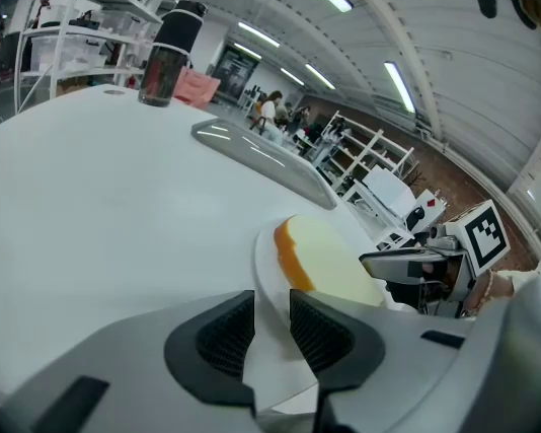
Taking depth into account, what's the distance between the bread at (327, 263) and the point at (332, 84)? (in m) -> About 5.704 meters
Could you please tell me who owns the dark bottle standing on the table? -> I'm sorry, but the photo doesn't show who owns the bottle.
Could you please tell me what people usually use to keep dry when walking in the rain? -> An umbrella or a raincoat.
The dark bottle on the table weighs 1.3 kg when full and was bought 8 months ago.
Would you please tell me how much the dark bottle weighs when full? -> 1.3 kg
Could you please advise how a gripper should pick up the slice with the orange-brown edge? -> Grip it lightly by its edges so that it isn't squashed or torn.
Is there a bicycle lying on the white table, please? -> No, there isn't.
